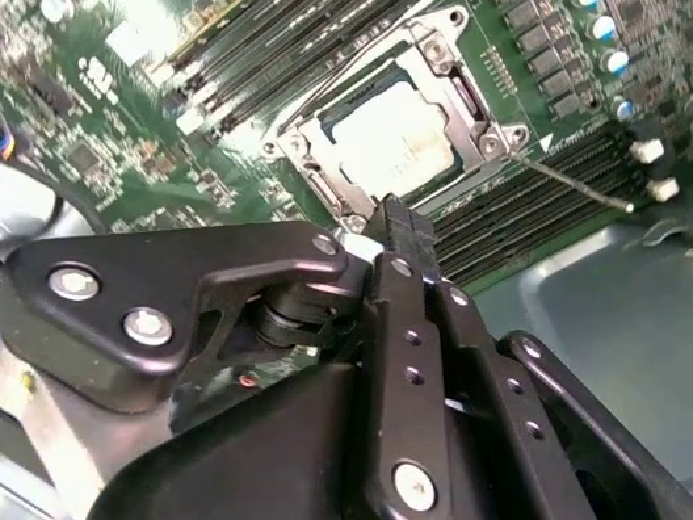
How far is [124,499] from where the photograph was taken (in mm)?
53

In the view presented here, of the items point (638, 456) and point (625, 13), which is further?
point (625, 13)

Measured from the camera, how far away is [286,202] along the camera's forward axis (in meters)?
0.246

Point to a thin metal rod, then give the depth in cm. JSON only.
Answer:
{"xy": [576, 183], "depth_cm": 22.9}

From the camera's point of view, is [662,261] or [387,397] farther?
[662,261]

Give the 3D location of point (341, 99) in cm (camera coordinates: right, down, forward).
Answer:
(-0.2, -6.6, 21.6)

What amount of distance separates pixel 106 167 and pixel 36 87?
0.139 ft

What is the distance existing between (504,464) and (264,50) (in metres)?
0.184

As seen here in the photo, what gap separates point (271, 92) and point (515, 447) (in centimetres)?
18.1

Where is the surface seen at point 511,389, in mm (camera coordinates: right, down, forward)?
(29, 23, 91)

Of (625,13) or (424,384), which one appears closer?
(424,384)

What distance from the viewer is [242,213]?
0.250 m

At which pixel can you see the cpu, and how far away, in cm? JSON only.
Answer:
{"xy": [393, 139], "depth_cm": 22.0}

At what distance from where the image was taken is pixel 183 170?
24.1 cm

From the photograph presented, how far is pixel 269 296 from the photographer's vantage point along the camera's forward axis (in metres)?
0.108

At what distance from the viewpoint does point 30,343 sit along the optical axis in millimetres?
68

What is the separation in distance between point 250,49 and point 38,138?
0.108 meters

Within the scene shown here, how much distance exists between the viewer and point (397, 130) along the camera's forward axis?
0.218m

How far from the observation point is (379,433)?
0.218 ft
